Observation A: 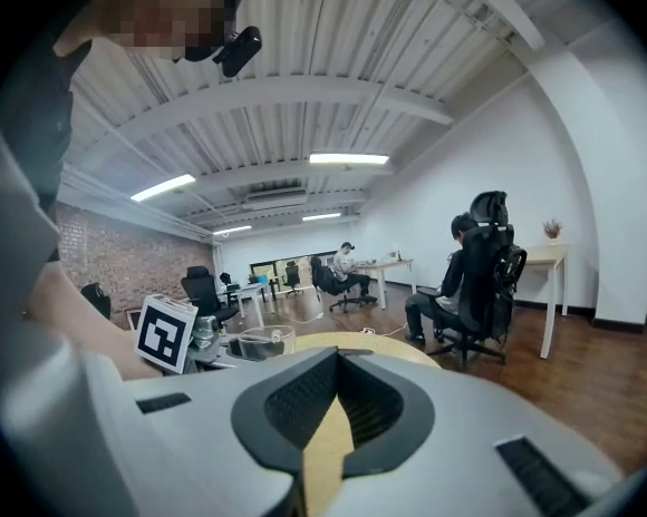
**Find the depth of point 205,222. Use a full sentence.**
The range from the camera to point 205,222 is 14.1 feet.

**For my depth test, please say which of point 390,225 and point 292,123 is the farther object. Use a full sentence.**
Of point 390,225 and point 292,123, the one with the larger depth is point 390,225.

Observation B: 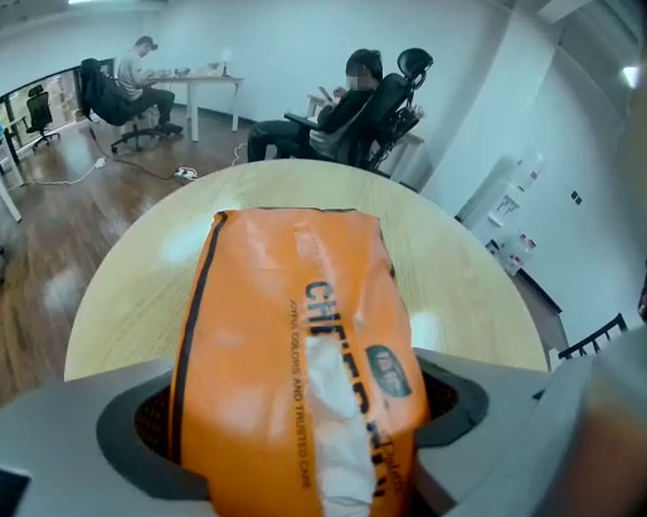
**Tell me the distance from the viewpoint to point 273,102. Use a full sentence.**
Measured from the camera, point 273,102 is 7.3 feet away.

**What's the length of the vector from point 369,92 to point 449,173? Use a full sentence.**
Between point 369,92 and point 449,173, the distance is 5.5 feet.

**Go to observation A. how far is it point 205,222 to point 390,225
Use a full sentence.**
The distance of point 205,222 from point 390,225 is about 16.7 feet.

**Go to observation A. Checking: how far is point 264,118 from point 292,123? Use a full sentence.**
The vector from point 264,118 to point 292,123 has a length of 1.3 feet.

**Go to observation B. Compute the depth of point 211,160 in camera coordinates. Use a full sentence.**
The estimated depth of point 211,160 from the camera is 5.4 feet.

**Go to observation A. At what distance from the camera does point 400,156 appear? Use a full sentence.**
The depth of point 400,156 is 9.5 feet.

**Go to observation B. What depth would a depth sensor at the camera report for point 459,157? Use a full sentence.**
The image puts point 459,157 at a depth of 5.7 feet.

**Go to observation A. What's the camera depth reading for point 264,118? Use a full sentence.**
The z-distance from the camera to point 264,118 is 6.0 feet.

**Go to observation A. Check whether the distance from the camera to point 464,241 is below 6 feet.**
yes

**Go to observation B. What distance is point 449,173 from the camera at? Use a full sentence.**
The range from the camera to point 449,173 is 6.3 feet.

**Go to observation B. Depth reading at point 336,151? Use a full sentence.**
Measured from the camera, point 336,151 is 3.3 feet away.

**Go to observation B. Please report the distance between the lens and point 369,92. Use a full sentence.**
Seen from the camera, point 369,92 lies at a depth of 2.5 feet.

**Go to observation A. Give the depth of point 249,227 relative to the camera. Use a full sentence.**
The distance between the lens and point 249,227 is 16.1 feet.

